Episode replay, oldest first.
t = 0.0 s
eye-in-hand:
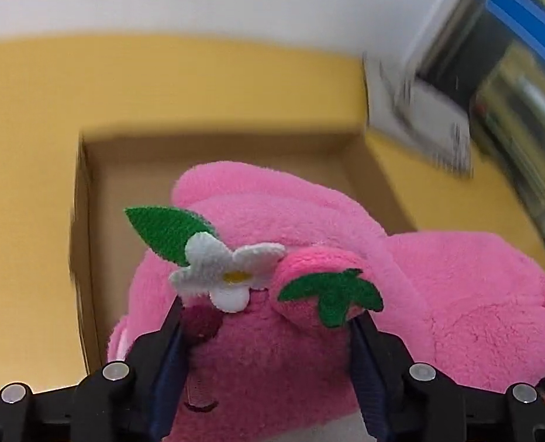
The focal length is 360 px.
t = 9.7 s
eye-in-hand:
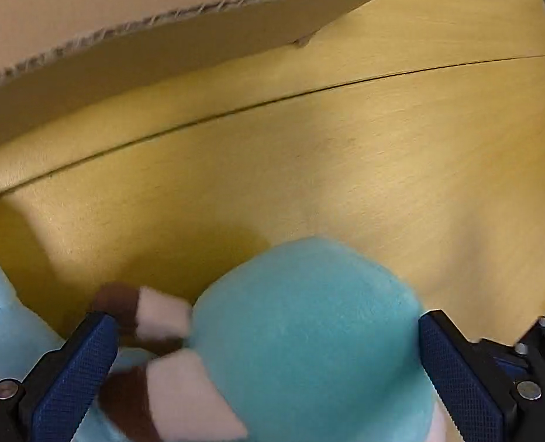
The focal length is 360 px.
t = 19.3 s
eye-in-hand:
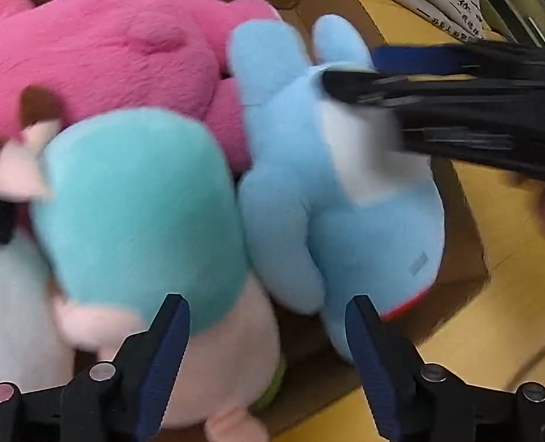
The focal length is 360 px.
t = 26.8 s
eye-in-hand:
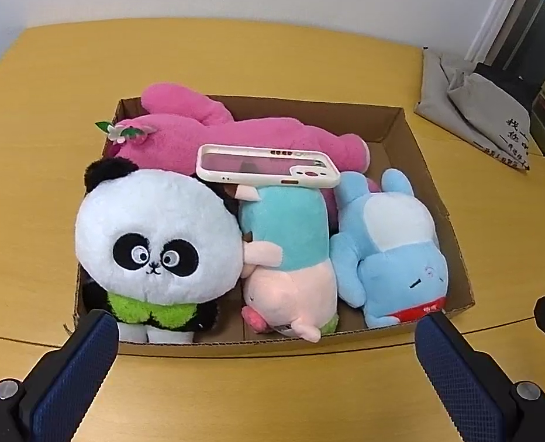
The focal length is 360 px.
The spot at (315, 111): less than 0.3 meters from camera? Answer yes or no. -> No
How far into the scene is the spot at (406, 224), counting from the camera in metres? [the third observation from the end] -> 0.241 meters
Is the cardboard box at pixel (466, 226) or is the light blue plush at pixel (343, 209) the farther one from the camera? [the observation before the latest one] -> The cardboard box
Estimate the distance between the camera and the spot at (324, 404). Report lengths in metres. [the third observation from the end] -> 0.095 meters
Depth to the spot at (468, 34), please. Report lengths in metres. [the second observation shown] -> 0.273 meters
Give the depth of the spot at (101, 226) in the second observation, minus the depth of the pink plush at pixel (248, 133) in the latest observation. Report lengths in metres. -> -0.273 meters
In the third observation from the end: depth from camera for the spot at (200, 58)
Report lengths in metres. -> 0.143 meters
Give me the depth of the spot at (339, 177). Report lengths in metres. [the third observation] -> 0.160 meters
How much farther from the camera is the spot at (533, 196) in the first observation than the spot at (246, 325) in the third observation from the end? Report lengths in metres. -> 0.685 meters
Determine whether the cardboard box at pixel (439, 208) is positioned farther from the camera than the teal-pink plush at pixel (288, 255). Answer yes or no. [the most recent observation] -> Yes
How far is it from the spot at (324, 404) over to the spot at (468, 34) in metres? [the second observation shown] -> 0.339 meters
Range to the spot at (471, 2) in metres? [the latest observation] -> 0.770 meters
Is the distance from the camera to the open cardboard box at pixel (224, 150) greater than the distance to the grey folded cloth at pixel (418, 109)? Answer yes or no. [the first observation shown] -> No
